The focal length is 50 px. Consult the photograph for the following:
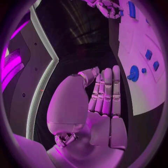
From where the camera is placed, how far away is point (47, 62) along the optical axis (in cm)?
113.5

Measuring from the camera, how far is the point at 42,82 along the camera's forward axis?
0.956 m

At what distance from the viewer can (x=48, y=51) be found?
117.6 cm
